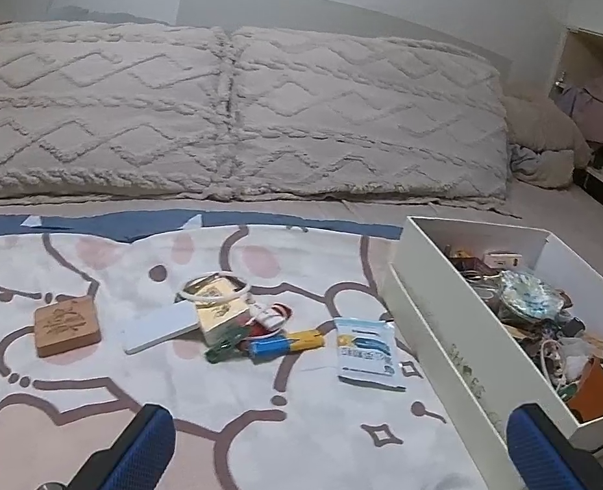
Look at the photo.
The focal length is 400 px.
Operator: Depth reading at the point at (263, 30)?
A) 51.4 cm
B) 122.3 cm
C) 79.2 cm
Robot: C
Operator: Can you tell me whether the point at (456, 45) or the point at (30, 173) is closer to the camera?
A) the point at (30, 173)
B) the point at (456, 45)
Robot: A
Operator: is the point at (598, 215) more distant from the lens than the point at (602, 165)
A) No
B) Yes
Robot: A
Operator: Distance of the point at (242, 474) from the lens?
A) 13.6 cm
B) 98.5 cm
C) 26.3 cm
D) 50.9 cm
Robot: C
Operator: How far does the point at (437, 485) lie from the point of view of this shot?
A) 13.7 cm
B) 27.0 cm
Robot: B
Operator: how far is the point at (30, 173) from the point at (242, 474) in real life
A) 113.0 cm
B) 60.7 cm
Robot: B
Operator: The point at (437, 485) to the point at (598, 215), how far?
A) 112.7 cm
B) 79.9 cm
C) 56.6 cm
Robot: A
